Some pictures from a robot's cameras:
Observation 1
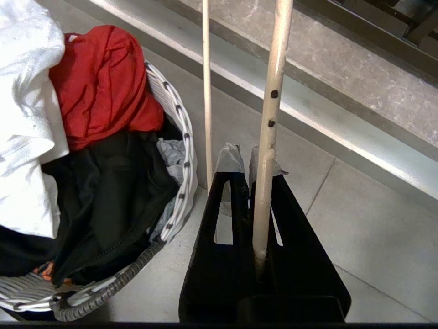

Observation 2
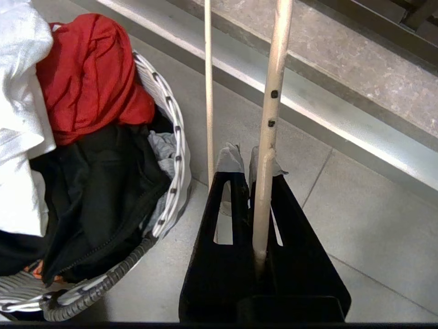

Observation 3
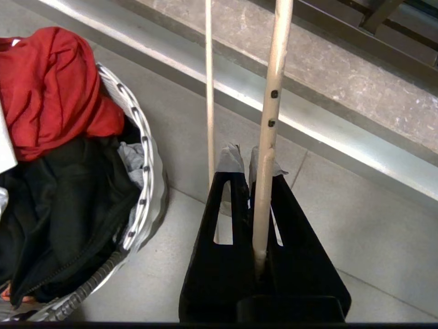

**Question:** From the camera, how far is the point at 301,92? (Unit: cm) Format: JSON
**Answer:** {"result_cm": 47.5}

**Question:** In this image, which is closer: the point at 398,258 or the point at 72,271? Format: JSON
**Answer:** {"result": "point at 72,271"}

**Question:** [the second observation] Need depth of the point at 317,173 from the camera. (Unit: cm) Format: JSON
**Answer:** {"result_cm": 69.8}

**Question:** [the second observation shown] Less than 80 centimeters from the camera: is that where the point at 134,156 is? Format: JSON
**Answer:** {"result": true}

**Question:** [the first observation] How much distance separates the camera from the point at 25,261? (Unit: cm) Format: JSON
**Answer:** {"result_cm": 37.3}

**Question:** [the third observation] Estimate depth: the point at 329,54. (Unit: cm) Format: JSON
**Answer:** {"result_cm": 46.3}

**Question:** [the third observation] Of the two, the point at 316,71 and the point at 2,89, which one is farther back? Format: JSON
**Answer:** {"result": "point at 316,71"}

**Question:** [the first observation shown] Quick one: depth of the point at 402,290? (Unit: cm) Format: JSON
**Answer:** {"result_cm": 67.3}

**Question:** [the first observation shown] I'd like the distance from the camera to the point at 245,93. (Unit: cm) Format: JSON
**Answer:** {"result_cm": 70.0}

